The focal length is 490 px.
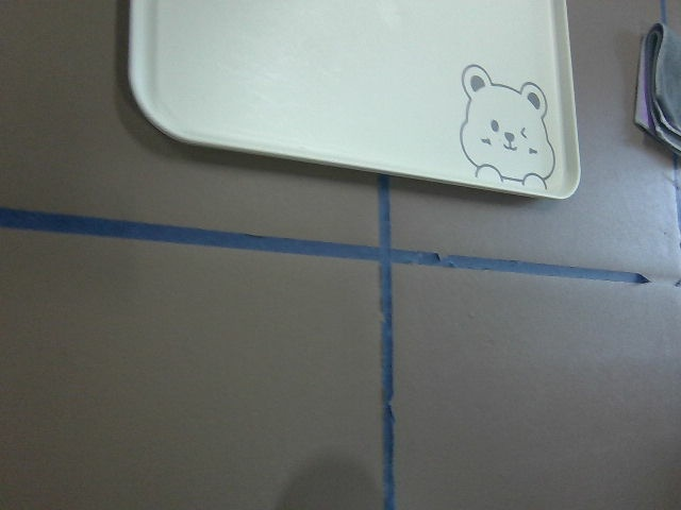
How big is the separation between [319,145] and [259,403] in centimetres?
17.4

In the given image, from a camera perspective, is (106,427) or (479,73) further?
(479,73)

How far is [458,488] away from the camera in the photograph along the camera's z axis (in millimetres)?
367

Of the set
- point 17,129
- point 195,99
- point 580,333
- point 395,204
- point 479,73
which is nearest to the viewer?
point 17,129

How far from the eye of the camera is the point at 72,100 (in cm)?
27.2

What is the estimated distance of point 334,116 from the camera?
349 millimetres

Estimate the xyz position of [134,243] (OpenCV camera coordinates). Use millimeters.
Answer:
(-116, -8, 279)

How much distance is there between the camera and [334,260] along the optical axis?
1.110 ft

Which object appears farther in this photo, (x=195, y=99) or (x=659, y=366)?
(x=659, y=366)

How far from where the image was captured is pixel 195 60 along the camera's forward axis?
306 millimetres

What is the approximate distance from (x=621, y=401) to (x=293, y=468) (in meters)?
0.336

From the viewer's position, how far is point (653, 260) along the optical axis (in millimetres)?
519

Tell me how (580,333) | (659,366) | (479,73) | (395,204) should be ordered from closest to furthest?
(395,204), (479,73), (580,333), (659,366)

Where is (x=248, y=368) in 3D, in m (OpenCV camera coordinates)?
(-0.057, 0.067, 0.303)

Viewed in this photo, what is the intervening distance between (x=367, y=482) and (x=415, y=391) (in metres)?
0.070

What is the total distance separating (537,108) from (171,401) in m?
0.393

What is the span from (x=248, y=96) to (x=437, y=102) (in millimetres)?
159

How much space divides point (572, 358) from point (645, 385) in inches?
4.35

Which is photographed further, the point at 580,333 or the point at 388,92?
the point at 580,333

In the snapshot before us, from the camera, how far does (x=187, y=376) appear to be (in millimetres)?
285

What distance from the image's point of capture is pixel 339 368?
33.2 cm

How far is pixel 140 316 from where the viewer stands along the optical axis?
0.909 ft

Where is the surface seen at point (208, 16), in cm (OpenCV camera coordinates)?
(-8.4, -15.3, 31.3)
